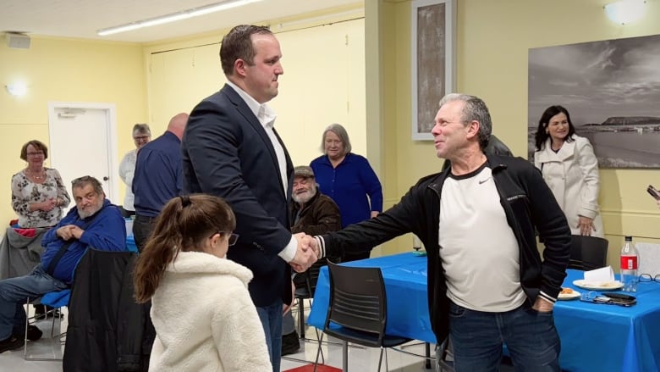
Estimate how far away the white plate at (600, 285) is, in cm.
354.9
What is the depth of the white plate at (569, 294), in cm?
328.7
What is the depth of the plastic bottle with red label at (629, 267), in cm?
368.8
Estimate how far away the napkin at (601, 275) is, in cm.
366.0
